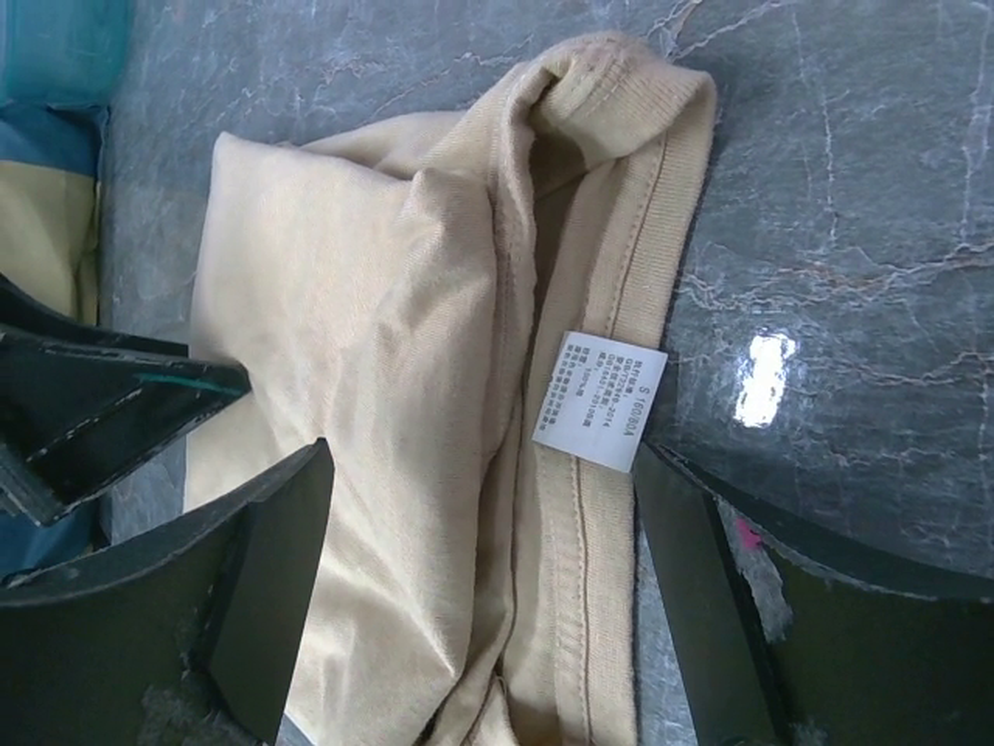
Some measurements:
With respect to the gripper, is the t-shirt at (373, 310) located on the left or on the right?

left

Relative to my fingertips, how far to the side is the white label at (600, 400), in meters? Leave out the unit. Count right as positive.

0.028

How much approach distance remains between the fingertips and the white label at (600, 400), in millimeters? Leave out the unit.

12

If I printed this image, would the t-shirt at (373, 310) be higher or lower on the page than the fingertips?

higher

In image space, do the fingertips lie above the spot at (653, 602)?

yes

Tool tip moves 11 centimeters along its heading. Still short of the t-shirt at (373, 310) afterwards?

no

